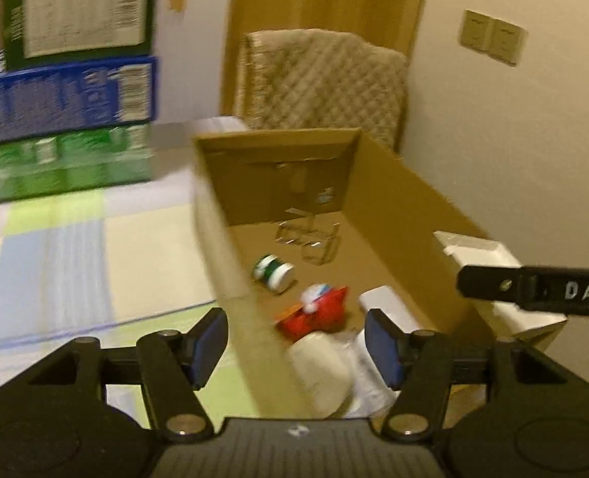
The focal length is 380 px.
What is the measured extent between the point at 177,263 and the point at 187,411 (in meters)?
0.369

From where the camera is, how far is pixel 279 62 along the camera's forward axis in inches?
26.43

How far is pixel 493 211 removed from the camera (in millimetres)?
793

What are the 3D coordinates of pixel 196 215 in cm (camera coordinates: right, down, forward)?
(-10.9, -2.6, 41.3)

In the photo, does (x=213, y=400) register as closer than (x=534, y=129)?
Yes

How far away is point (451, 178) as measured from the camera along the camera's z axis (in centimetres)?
88.3

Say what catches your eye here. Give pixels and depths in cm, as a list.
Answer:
- counter (53, 257): 38.5 cm
- cardboard box (409, 206): 40.1 cm

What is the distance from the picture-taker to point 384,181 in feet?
1.423

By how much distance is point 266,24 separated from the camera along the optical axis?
2.168ft

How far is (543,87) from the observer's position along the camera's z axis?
607 millimetres

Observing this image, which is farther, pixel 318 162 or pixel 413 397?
pixel 318 162

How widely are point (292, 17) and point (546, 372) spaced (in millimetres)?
774

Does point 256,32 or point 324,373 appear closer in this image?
point 324,373

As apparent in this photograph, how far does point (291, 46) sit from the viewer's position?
673 millimetres

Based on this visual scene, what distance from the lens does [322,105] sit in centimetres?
77.4

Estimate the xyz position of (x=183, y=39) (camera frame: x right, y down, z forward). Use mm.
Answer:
(-304, -538, 896)

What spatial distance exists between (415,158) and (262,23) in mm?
538

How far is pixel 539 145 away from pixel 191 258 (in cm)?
70.1
